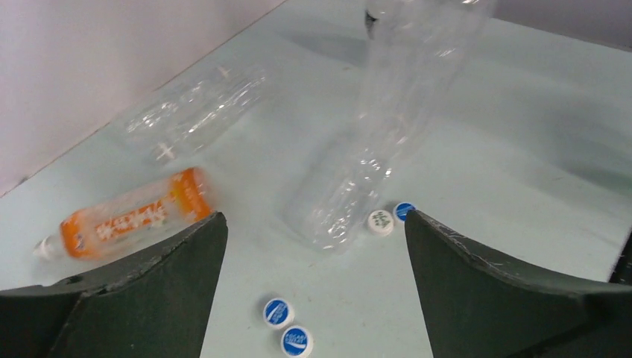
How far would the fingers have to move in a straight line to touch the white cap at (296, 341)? 212 mm
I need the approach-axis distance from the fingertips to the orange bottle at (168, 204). 135 mm
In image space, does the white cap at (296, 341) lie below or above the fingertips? Below
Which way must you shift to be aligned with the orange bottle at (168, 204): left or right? Left
